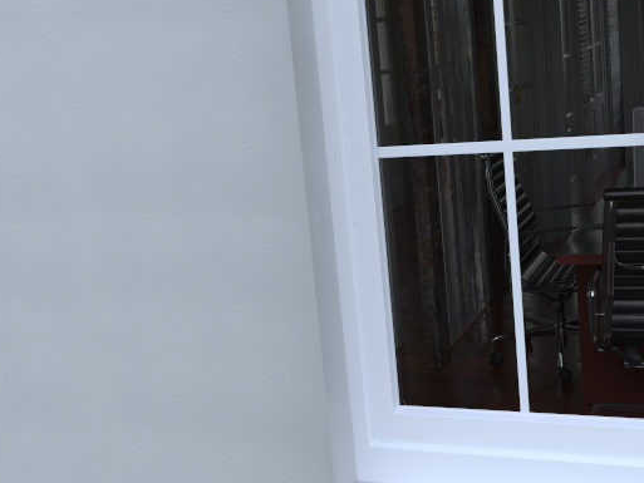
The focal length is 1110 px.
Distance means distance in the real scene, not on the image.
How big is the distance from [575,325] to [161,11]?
128 inches

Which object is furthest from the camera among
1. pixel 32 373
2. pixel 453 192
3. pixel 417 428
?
pixel 453 192

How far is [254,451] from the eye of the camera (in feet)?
8.90

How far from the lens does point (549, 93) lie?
7704 millimetres

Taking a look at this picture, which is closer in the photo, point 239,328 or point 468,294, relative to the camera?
point 239,328

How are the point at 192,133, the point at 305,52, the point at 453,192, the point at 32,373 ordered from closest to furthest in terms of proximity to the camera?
the point at 305,52
the point at 192,133
the point at 32,373
the point at 453,192

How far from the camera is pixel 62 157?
8.96 ft

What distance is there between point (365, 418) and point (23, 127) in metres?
1.13

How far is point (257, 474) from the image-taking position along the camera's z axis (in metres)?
2.72

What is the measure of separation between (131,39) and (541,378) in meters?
3.07

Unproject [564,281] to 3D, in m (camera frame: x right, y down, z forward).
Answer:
(1.06, 0.18, 4.96)

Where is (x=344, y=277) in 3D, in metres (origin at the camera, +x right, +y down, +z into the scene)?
(0.05, 0.08, 2.37)

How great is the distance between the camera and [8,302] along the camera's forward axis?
290 centimetres

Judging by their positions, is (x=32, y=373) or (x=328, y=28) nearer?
(x=328, y=28)

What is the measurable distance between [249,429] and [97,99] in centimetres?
88

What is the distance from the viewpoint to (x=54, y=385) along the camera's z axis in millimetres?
2899

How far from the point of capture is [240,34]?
2.48 meters

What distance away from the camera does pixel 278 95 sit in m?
2.48

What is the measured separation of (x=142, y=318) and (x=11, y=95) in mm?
650

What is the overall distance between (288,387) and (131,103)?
77 centimetres

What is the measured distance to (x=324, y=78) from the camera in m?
2.29

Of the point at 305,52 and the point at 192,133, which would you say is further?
the point at 192,133

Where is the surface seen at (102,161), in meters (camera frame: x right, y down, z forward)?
(-0.54, -0.20, 2.69)
